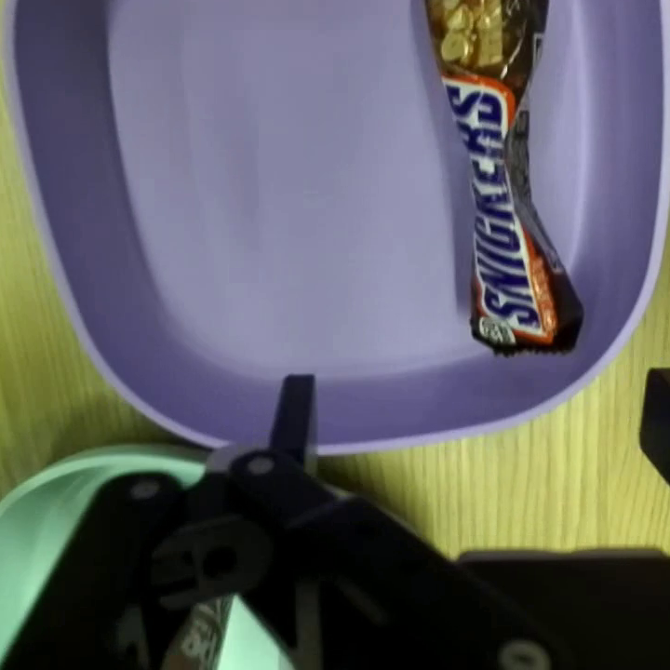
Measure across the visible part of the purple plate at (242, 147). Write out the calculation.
Physical size ≈ 18.5 cm
Edge pixels: (40, 226), (664, 226)
Apparent size = 664 - 40 = 624 px
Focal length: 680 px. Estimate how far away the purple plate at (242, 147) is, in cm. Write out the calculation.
Depth = focal length · physical size / apparent size = 680 · 18.5 / 624 = 20.2 cm
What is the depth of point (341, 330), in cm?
24.4
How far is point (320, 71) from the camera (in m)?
0.214
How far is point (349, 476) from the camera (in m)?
0.267
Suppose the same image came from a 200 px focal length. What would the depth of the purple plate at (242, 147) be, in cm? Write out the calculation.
Depth = focal length · physical size / apparent size = 200 · 18.5 / 624 = 5.9 cm
